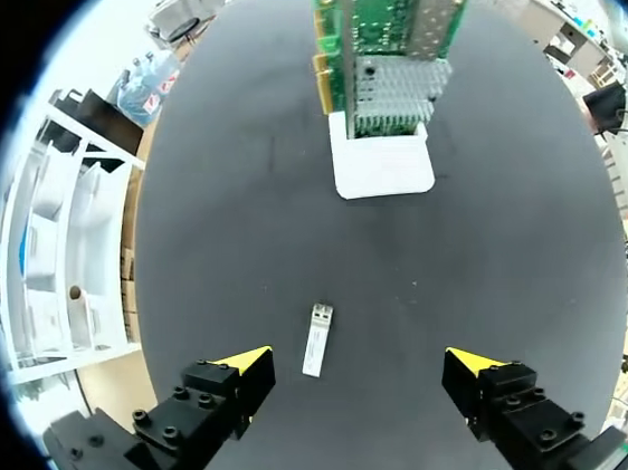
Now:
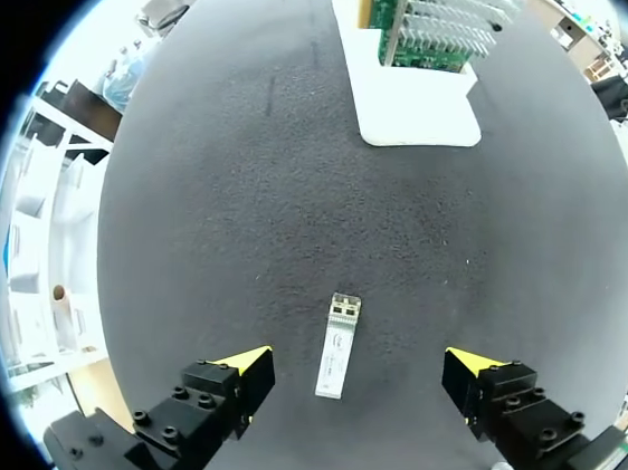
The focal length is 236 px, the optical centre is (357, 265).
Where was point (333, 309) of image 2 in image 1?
[314, 314]
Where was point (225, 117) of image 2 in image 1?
[235, 166]
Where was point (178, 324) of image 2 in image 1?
[198, 324]
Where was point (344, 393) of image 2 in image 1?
[321, 380]
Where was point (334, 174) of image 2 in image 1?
[317, 218]
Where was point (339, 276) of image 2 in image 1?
[319, 292]
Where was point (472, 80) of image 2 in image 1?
[423, 138]
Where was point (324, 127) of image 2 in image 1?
[311, 180]
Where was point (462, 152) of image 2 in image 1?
[417, 196]
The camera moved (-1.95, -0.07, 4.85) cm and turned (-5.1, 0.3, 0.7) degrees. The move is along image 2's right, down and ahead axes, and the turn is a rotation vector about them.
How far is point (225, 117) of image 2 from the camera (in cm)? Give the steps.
Match in image 1: (235, 166)
Lens distortion: too large to triangulate
Estimated depth ≈ 12.1 cm
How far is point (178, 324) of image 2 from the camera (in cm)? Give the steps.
Match in image 1: (198, 324)
Lens distortion: too large to triangulate
Estimated depth ≈ 11.4 cm
